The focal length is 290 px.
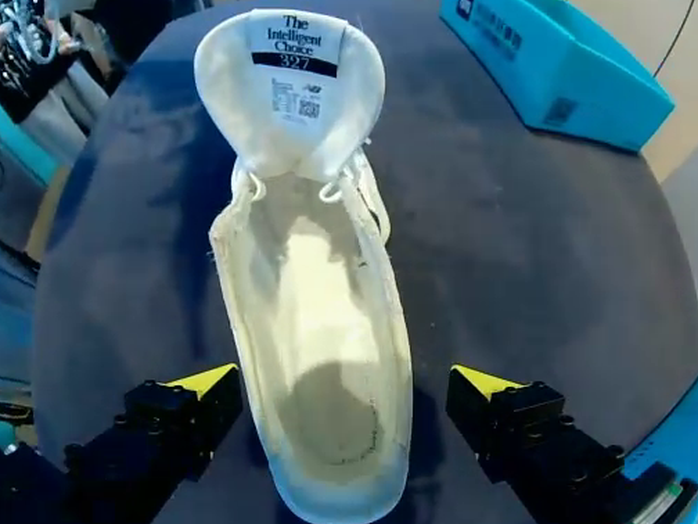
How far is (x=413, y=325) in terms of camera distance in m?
0.205

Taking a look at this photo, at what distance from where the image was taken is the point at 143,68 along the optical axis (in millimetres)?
365

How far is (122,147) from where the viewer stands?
10.98 inches

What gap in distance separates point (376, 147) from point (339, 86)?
0.174 metres

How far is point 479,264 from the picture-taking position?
0.223m

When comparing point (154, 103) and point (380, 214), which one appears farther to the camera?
point (154, 103)

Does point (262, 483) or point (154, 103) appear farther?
point (154, 103)

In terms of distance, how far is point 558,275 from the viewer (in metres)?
0.219

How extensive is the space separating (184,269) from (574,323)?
1.137 feet

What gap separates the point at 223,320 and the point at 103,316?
13.8 cm

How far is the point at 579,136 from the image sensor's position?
288 mm

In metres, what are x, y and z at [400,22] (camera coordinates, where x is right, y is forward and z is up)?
(0.096, 0.392, 0.434)

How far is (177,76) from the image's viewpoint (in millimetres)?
334

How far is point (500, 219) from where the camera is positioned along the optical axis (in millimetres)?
238

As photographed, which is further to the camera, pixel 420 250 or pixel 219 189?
pixel 219 189

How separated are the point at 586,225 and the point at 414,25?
43.7 cm

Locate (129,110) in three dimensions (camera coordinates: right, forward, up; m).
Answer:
(-0.340, 0.311, 0.238)

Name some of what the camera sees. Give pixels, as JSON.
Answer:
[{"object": "shoe", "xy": [313, 326]}]
